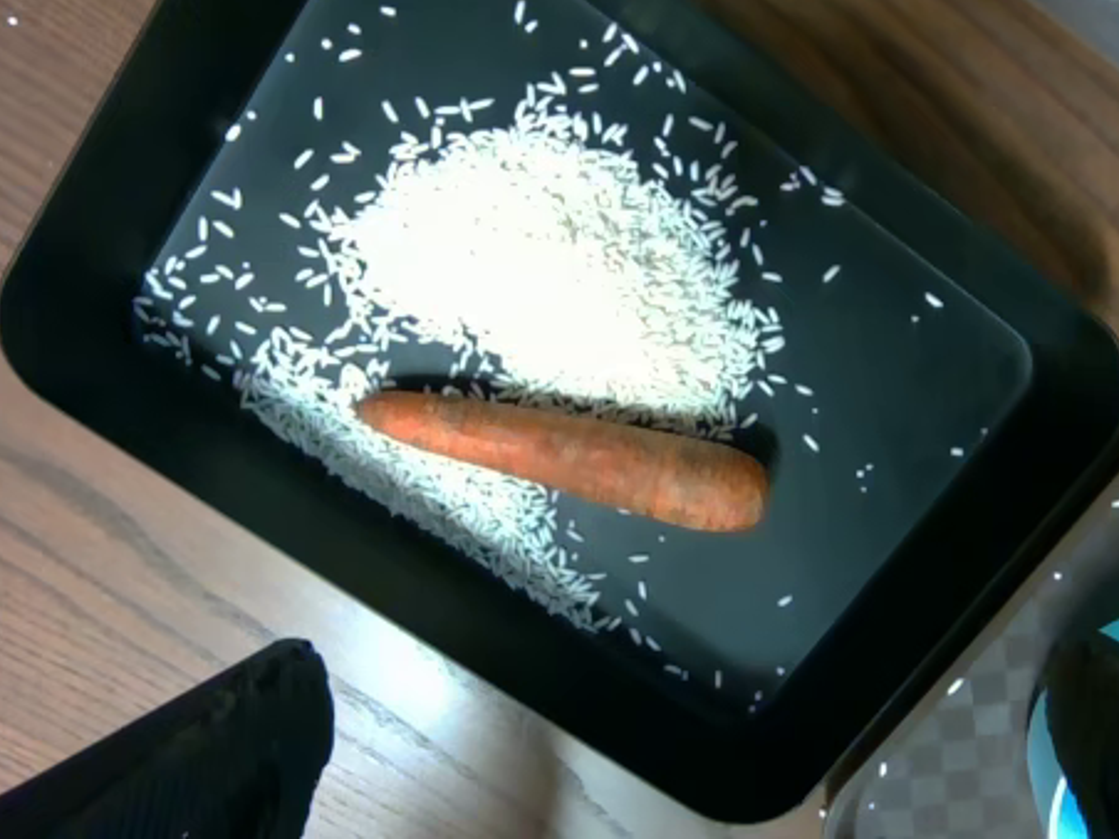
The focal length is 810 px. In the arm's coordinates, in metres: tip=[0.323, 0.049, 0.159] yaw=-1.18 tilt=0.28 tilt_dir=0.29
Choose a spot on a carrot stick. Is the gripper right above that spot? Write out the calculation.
Carrot stick: at (684, 481)
Where the gripper would land: (665, 408)
Gap right in the picture ≈ 0.005 m
Gap up in the picture ≈ -0.018 m
Picture right, in the arm's axes = (cos(yaw), sin(yaw)) = (cos(-1.18), sin(-1.18)) = (0.381, -0.925)
Picture up, in the arm's axes = (-sin(yaw), cos(yaw)) = (0.925, 0.381)
Move = gap right × picture right + gap up × picture up = 0.005 × (0.381, -0.925) + (-0.018) × (0.925, 0.381) = (-0.015, -0.011) m
Target = tip + move = (0.323, 0.049) + (-0.015, -0.011) = (0.308, 0.038) m
Distance to move = √((-0.015)² + (-0.011)²) = 0.019 m
Lined up (within 0.02 m)? 0.019 < 0.02, so yes
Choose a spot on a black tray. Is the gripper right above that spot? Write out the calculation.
Black tray: at (899, 558)
Where the gripper would land: (665, 408)
Gap right in the picture ≈ 0.079 m
Gap up in the picture ≈ -0.051 m
Picture right, in the arm's axes = (cos(yaw), sin(yaw)) = (cos(-1.18), sin(-1.18)) = (0.381, -0.925)
Picture up, in the arm's axes = (-sin(yaw), cos(yaw)) = (0.925, 0.381)
Move = gap right × picture right + gap up × picture up = 0.079 × (0.381, -0.925) + (-0.051) × (0.925, 0.381) = (-0.017, -0.093) m
Target = tip + move = (0.323, 0.049) + (-0.017, -0.093) = (0.306, -0.044) m
Distance to move = √((-0.017)² + (-0.093)²) = 0.095 m
Lined up (within 0.02 m)? 0.095 ≥ 0.02, so no
